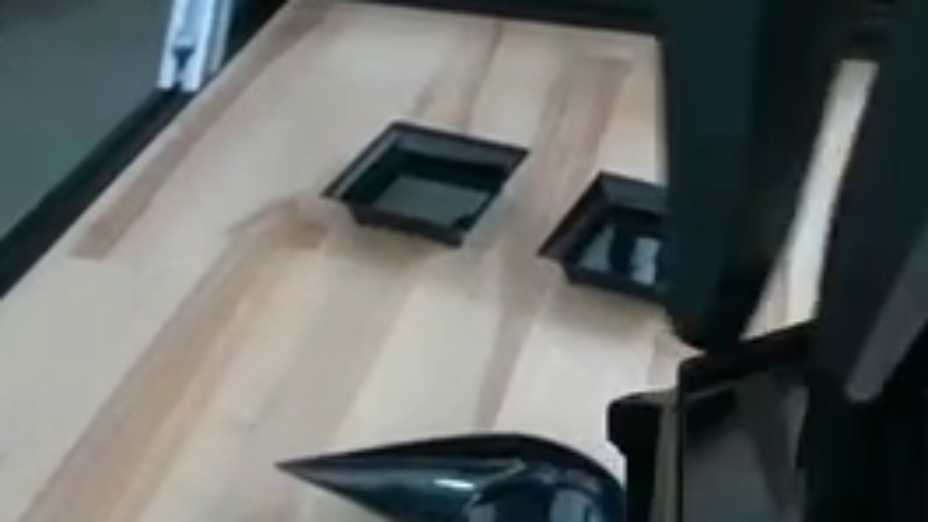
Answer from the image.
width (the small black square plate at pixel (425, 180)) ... 5.9cm
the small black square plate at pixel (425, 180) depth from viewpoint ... 45.5cm
